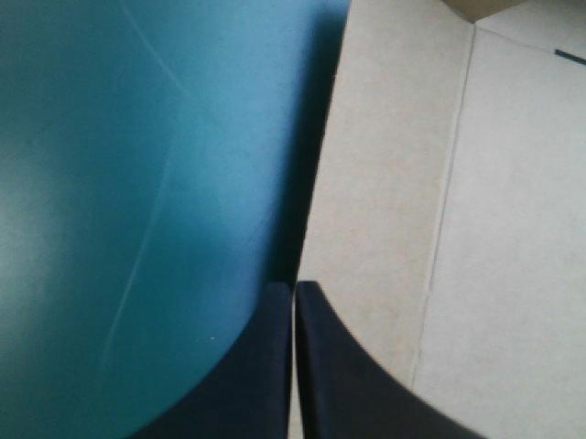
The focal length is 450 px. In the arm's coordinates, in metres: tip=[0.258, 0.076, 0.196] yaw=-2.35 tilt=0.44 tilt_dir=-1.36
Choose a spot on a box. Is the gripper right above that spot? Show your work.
Box: at (458, 202)
Going straight down, the gripper lands at: (234, 257)
Offset right in the picture ~ 0.133 m
Offset up in the picture ~ 0.026 m
Picture right, in the arm's axes = (cos(yaw), sin(yaw)) = (cos(-2.35), sin(-2.35)) = (-0.703, -0.711)
Picture up, in the arm's axes = (-sin(yaw), cos(yaw)) = (0.711, -0.703)
Move = offset right * picture right + offset up * picture up = 0.133 * (-0.703, -0.711) + 0.026 * (0.711, -0.703) = (-0.075, -0.113) m
Target = tip + move = (0.258, 0.076) + (-0.075, -0.113) = (0.183, -0.037) m
Distance to move = sqrt((-0.075)**2 + (-0.113)**2) = 0.136 m
Lined up (within 0.02 m)? 0.136 >= 0.02, so no
